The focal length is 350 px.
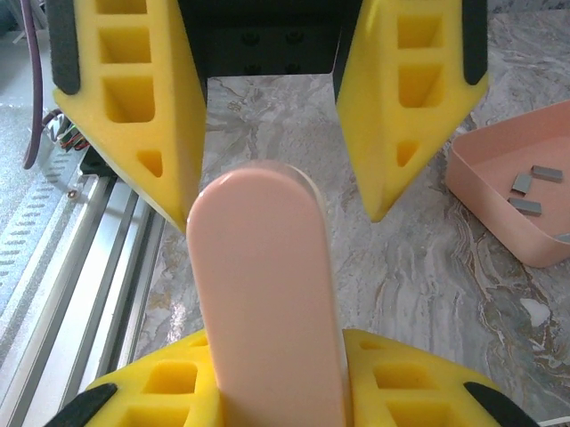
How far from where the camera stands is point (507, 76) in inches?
18.03

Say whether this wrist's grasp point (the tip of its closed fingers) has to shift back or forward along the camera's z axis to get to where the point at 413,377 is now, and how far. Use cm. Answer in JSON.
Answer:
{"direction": "back", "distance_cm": 2.8}

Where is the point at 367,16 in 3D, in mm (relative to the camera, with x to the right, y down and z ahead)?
(21, -50, 88)

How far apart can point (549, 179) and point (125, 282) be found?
39.5 centimetres

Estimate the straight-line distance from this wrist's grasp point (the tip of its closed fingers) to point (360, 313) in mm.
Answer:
176

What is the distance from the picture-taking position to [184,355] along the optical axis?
0.241ft

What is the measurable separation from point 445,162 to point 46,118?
0.47 meters

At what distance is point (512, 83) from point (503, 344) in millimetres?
363

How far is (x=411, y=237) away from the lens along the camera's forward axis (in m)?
0.30

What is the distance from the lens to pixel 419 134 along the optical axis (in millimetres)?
79

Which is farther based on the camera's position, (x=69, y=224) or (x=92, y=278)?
(x=69, y=224)

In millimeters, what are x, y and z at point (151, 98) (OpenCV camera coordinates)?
(-31, -27, 80)

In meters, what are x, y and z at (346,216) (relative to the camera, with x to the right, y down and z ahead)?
(0.054, 0.002, 0.316)

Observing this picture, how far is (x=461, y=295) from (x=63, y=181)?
1.287 feet

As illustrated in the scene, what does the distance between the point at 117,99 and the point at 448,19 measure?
0.08 meters

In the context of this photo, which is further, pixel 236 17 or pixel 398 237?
pixel 398 237

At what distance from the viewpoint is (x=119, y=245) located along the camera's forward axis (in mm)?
307

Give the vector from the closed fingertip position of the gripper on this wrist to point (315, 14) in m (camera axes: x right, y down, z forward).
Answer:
(0.009, -0.104, 0.025)

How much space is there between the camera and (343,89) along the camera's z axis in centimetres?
11.9

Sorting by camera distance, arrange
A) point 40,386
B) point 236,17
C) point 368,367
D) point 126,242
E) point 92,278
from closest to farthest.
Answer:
point 368,367
point 236,17
point 40,386
point 92,278
point 126,242

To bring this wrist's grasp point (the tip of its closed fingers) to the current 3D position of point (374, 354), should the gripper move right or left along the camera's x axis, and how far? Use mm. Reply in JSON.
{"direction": "right", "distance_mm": 18}

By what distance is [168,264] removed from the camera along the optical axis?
0.953 feet

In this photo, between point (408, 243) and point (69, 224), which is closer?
point (408, 243)

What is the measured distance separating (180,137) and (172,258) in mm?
232

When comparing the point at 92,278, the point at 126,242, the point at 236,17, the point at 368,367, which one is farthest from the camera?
the point at 126,242

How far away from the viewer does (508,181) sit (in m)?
0.33

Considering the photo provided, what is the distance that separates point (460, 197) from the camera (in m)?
0.32
